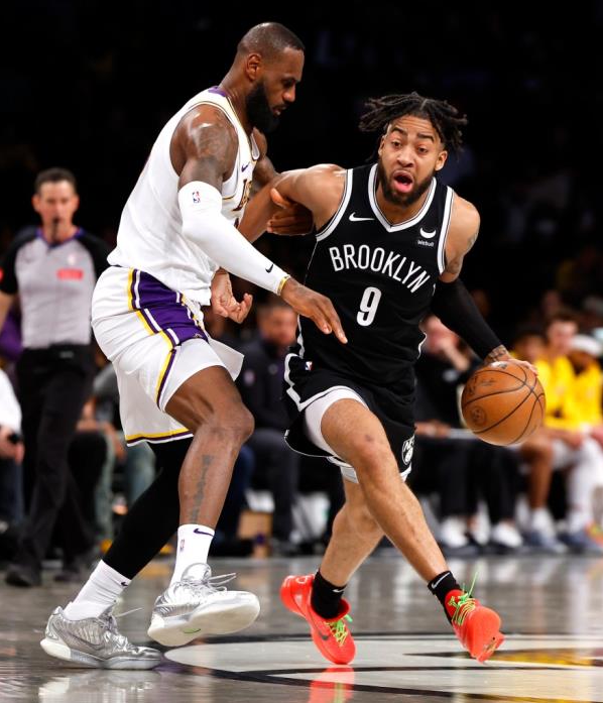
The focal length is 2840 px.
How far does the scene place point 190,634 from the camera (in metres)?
8.07

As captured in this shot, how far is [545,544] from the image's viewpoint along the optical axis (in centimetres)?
2306

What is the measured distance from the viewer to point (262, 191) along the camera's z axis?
1018cm

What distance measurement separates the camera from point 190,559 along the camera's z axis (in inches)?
325

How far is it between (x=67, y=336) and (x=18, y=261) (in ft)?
1.61

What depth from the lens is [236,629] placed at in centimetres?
811

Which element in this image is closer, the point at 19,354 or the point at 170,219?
the point at 170,219

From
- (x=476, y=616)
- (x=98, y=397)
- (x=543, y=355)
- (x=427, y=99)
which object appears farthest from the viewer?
(x=543, y=355)

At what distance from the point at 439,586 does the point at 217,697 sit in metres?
1.18

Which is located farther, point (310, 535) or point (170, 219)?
point (310, 535)

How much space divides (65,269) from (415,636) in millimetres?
4854

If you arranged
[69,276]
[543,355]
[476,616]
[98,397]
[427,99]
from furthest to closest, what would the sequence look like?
[543,355]
[98,397]
[69,276]
[427,99]
[476,616]

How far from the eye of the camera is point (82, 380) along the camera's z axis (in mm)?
15328

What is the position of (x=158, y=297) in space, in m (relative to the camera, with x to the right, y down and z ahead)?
(-0.45, -0.17, 9.02)

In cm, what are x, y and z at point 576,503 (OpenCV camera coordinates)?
(227, 126, 2342)

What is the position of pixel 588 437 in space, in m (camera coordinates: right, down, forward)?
(2.39, 0.71, 23.62)

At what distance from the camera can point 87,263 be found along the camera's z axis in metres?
15.6

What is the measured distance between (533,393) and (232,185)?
1538mm

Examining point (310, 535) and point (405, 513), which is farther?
point (310, 535)

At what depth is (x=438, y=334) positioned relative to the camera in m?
21.6

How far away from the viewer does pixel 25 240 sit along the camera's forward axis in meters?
15.6

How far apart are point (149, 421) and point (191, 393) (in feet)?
1.72

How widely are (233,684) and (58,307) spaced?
743 centimetres
